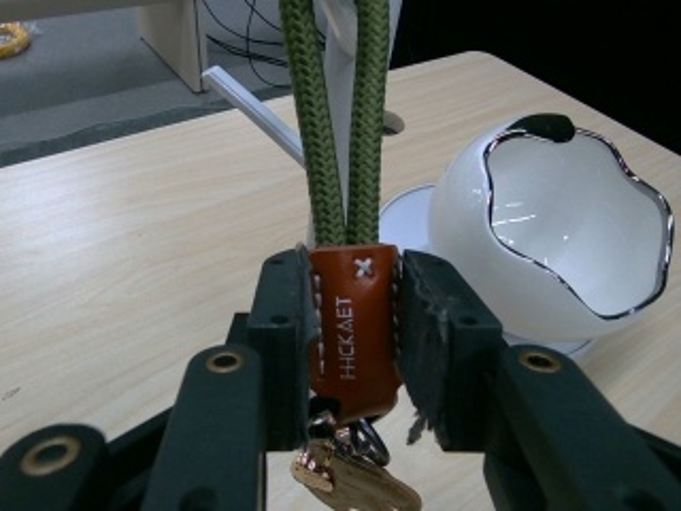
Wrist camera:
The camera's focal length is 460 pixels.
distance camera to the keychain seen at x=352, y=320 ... 9.2 centimetres
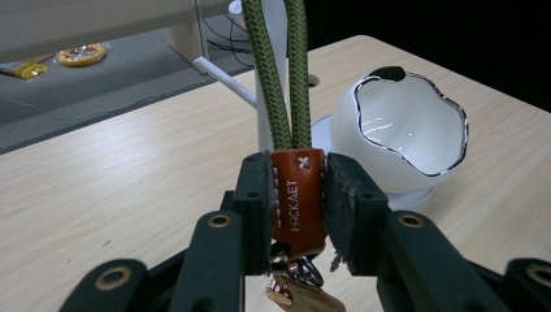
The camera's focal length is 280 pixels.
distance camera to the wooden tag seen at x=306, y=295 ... 9.7 centimetres
